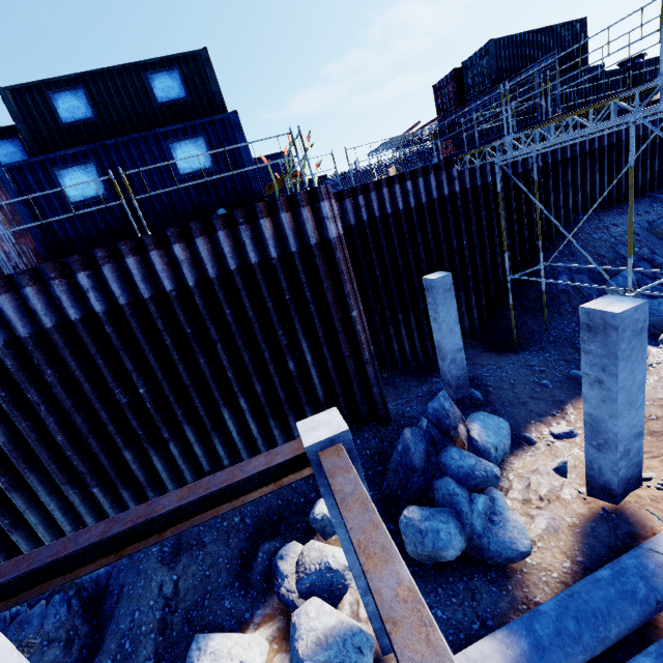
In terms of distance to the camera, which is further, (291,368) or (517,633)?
(291,368)

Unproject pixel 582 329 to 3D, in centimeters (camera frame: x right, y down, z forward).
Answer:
(425, -3, 561)

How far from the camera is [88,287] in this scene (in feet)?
23.2

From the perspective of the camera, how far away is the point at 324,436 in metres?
4.17

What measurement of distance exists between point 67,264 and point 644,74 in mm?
31426

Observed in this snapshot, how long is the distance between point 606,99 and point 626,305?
18.3 feet

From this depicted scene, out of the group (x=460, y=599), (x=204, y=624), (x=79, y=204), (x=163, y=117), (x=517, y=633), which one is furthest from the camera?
(x=163, y=117)

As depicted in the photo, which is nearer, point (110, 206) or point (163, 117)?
point (110, 206)

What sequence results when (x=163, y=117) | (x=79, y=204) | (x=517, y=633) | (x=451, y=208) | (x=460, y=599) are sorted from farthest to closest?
(x=451, y=208) > (x=163, y=117) > (x=79, y=204) > (x=460, y=599) > (x=517, y=633)

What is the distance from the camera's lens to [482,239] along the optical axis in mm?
13969

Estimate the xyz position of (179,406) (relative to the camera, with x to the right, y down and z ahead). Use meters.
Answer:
(-3.77, 1.87, 8.24)

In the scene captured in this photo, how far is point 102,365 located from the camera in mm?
7508

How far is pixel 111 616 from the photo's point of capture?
7.22 m

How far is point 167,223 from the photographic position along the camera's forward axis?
9.35 meters

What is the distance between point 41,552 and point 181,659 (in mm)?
4382

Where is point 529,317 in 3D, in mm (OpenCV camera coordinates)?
(8500, -599, 14203)

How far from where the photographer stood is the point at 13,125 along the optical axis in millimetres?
11633

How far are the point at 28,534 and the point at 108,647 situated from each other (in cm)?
363

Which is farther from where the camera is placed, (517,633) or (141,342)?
(141,342)

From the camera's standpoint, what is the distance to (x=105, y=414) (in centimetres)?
779

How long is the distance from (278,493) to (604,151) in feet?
61.9

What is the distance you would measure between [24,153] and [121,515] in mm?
14406

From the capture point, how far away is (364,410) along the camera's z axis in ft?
31.8
